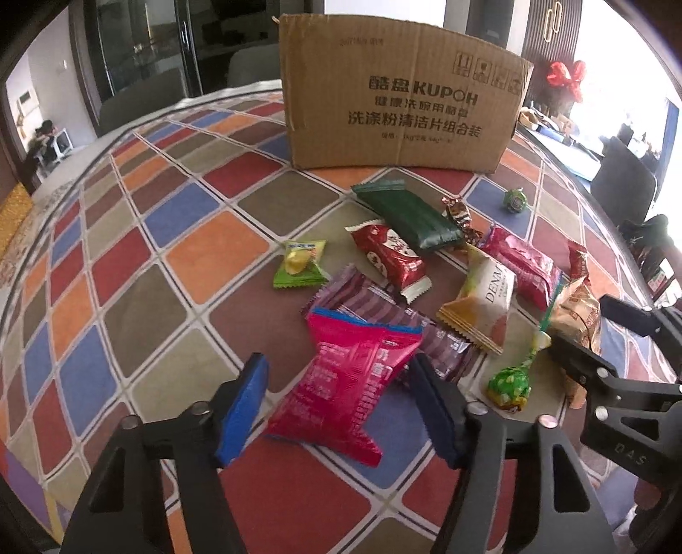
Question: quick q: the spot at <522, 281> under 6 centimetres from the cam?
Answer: No.

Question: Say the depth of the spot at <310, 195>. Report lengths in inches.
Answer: Its depth is about 8.2 inches.

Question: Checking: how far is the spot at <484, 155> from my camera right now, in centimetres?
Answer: 21.8 centimetres or so.

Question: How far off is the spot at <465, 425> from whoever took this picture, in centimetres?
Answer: 6.7 centimetres or so.

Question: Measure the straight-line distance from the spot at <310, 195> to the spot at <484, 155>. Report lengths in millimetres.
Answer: Just about 188 millimetres.

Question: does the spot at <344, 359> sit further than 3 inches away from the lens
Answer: Yes.

